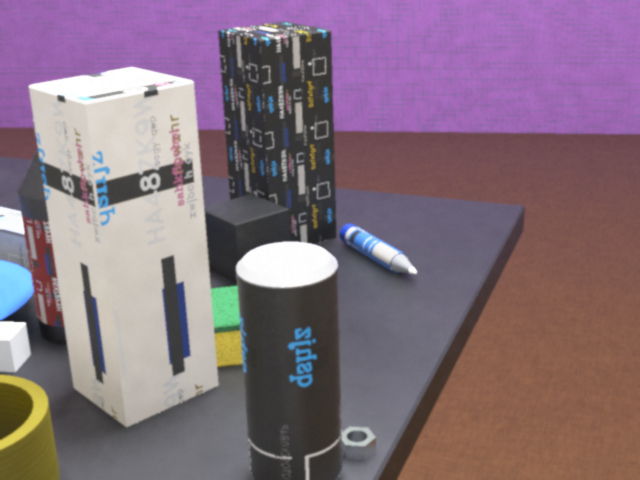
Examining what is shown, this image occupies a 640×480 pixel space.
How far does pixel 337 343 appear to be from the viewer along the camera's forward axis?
0.486 metres

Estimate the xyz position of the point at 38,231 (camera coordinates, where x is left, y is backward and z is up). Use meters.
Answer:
(0.201, -0.651, 0.006)

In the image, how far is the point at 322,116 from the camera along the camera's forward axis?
81.8 centimetres

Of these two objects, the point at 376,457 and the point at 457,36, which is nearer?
the point at 376,457

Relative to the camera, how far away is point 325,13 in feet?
12.463

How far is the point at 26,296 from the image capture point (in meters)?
0.716

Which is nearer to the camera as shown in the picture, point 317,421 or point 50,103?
point 317,421

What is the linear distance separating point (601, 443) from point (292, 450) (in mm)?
1398

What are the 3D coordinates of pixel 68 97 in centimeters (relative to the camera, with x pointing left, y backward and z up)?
(14.1, -51.2, 8.0)

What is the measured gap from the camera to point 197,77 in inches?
156.99

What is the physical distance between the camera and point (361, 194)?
98.6 centimetres

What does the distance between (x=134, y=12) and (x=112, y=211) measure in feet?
11.801

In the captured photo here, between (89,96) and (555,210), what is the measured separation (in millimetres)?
2601

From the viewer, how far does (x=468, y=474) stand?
5.462 feet

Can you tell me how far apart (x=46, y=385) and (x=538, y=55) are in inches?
133.54

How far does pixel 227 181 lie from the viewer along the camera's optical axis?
3.425ft

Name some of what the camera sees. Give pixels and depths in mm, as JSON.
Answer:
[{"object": "nut", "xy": [358, 443], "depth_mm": 533}, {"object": "box", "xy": [128, 237], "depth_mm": 539}]

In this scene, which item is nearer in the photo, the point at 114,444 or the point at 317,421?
the point at 317,421
